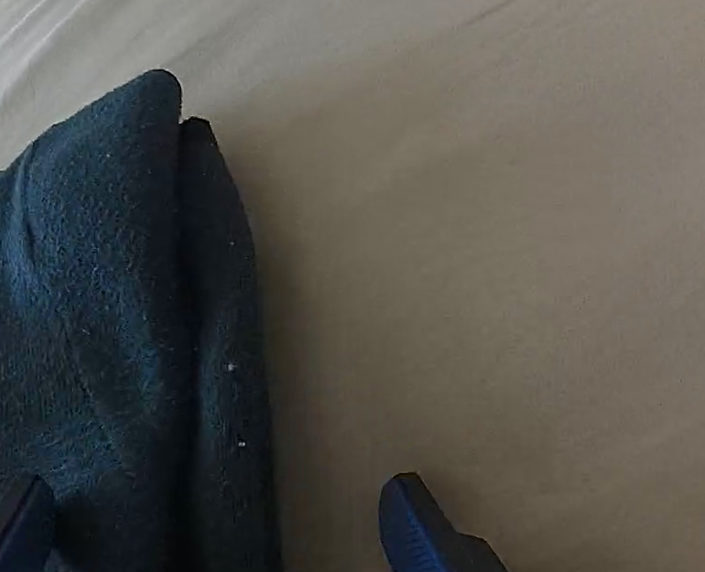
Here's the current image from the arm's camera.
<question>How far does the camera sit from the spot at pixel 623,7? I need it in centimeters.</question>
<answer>14.9 cm</answer>
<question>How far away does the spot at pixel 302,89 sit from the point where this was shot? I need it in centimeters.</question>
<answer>18.2 cm</answer>
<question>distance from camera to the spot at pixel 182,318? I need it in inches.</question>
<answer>5.0 in</answer>
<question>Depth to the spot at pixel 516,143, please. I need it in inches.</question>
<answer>5.9 in</answer>
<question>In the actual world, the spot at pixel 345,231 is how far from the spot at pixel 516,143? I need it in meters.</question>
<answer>0.055 m</answer>
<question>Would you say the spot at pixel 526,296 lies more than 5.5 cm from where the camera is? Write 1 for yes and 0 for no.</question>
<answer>1</answer>
